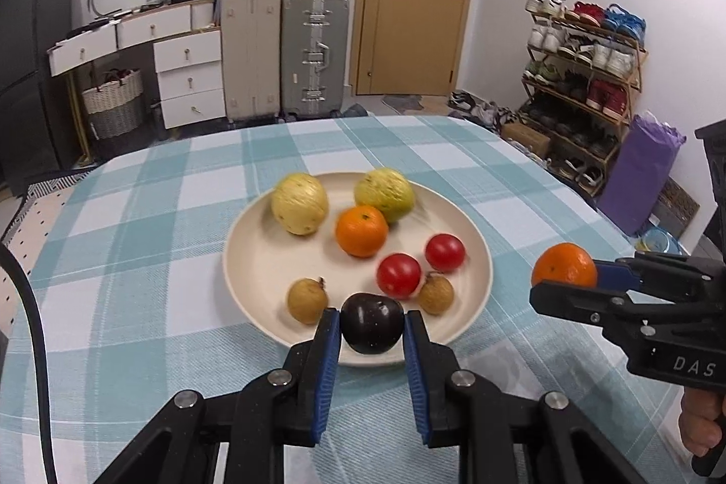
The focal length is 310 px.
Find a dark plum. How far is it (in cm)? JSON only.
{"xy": [371, 329], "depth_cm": 12.3}
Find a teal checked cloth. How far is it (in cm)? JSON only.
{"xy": [142, 224], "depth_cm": 28.9}
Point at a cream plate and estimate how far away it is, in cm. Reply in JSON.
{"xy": [259, 245], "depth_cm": 28.1}
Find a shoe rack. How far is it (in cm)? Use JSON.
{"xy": [593, 73], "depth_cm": 133.6}
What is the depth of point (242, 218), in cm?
27.2
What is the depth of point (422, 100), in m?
2.465
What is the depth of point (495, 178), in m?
0.455
